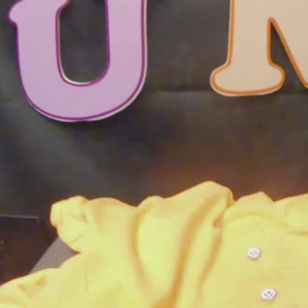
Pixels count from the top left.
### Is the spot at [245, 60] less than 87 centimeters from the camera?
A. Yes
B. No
A

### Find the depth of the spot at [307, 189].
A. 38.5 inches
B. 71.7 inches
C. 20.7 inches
C

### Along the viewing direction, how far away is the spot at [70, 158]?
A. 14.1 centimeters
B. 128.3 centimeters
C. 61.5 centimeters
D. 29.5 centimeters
C

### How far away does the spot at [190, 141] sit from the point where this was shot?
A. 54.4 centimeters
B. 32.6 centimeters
A

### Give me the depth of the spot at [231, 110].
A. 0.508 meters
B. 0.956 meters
A

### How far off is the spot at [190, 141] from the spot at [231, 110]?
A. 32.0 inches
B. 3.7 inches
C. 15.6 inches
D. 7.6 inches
B

